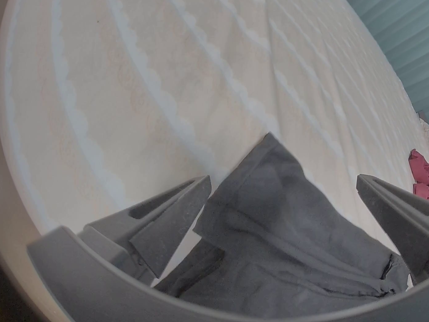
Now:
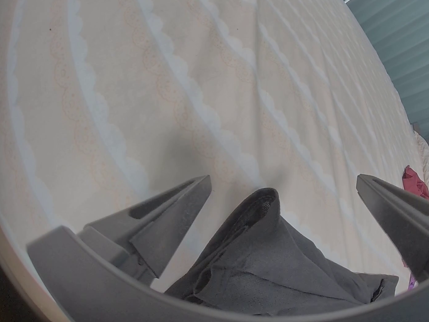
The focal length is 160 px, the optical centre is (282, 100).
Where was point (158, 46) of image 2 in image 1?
[195, 36]
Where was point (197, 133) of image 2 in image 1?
[231, 99]
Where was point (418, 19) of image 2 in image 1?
[417, 8]
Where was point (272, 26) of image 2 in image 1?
[280, 21]
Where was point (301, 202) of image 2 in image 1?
[314, 161]
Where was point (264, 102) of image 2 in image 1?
[279, 79]
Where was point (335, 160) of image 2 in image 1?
[341, 131]
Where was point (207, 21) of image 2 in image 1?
[229, 18]
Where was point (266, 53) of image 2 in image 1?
[277, 42]
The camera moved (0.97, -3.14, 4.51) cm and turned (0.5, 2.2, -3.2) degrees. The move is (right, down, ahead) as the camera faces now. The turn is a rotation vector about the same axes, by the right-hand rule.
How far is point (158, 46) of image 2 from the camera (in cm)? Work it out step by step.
In image 1: (195, 36)
Lens distortion: too large to triangulate
Estimated depth ≈ 12.4 cm
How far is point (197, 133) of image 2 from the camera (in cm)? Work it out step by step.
In image 1: (231, 99)
Lens distortion: too large to triangulate
Estimated depth ≈ 12.6 cm
